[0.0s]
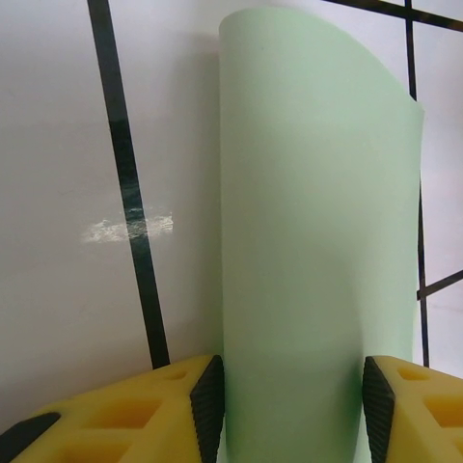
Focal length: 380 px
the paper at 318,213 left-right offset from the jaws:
0.006 m right
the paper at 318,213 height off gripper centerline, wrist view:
0.038 m up
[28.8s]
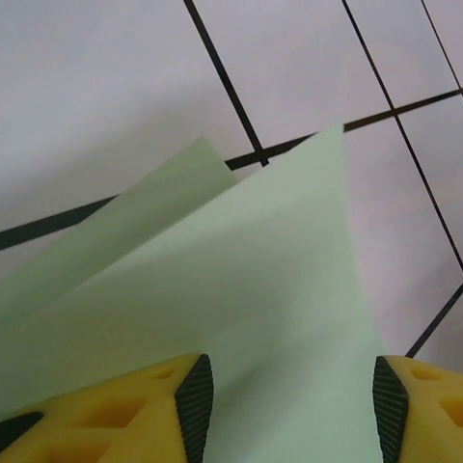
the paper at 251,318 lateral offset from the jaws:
0.013 m left
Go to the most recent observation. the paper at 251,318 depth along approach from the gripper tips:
0.024 m
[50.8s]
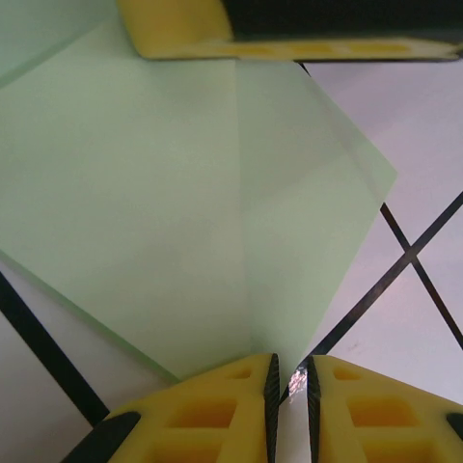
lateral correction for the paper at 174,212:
0.029 m left
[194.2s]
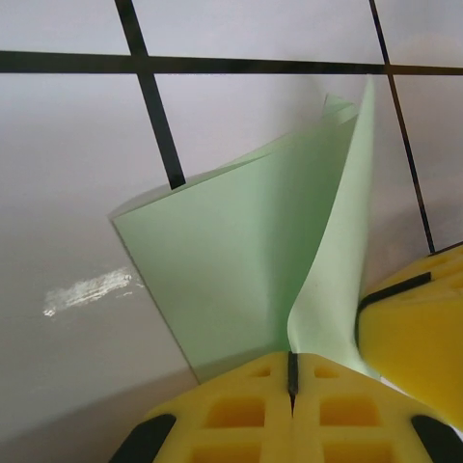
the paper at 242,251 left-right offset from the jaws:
0.013 m left
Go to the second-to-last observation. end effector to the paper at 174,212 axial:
0.017 m
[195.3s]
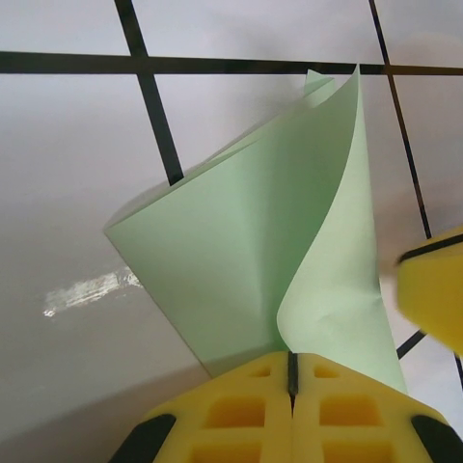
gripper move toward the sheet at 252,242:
0.011 m left; 0.027 m up; 0.018 m forward
